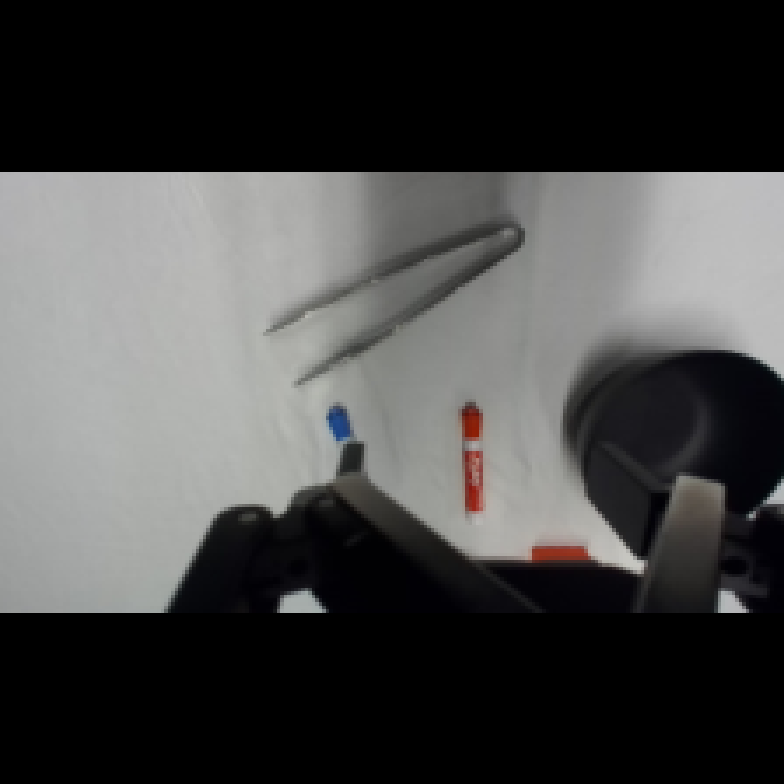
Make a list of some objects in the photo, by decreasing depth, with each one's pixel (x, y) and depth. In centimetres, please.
1. black bowl: [712, 414], 40.6 cm
2. red marker: [470, 418], 40.6 cm
3. blue marker: [337, 418], 40.3 cm
4. metal tongs: [509, 236], 36.3 cm

